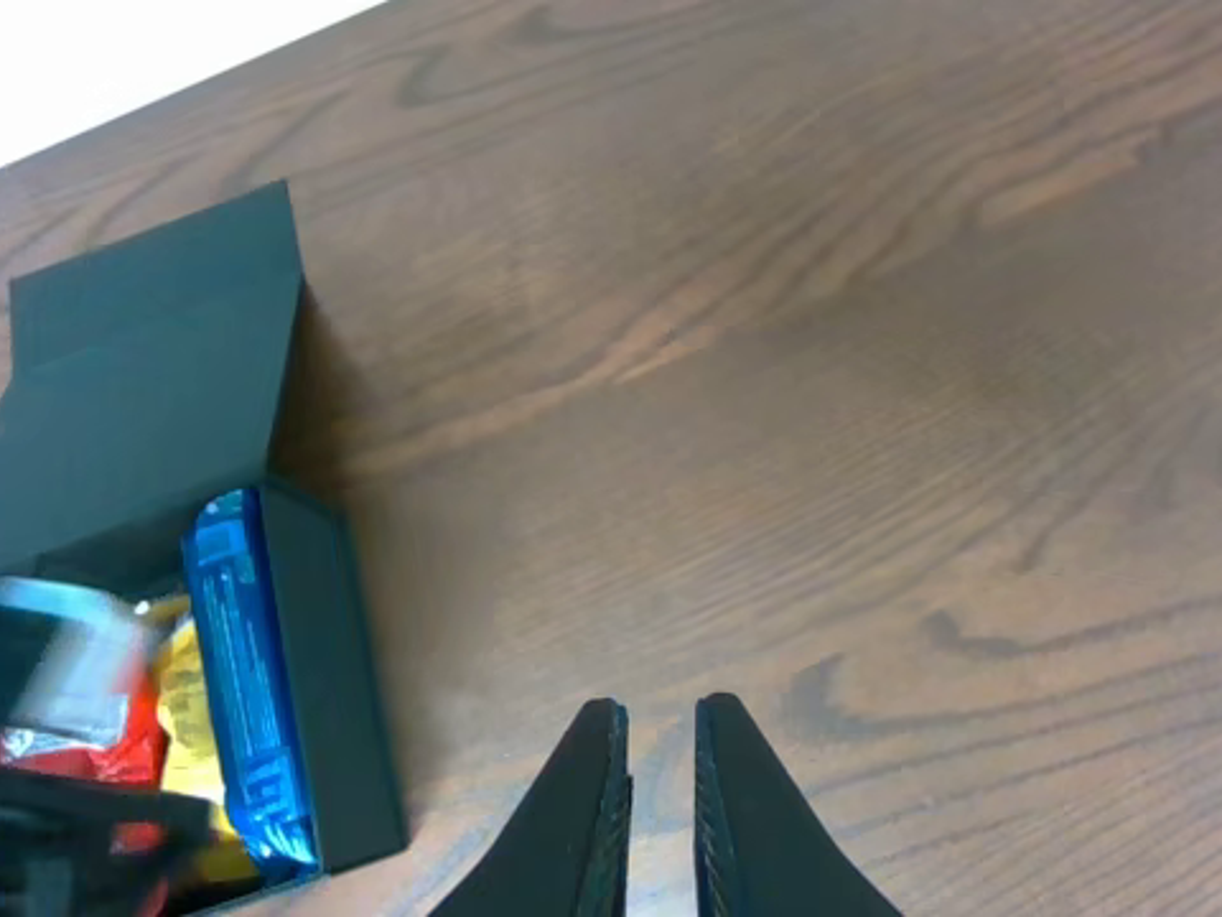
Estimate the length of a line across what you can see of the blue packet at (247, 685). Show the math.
Actual span: about 3.2 cm
Edge pixels: (208, 692), (283, 680)
Span in the image = sqrt((283 - 208)^2 + (692 - 680)^2) = 76 px
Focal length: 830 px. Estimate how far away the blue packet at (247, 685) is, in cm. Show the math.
Depth = focal length * actual span / span in the image = 830 * 3.2 / 76 = 34.9 cm
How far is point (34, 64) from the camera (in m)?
0.55
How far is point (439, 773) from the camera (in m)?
0.41
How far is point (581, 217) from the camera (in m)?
0.50
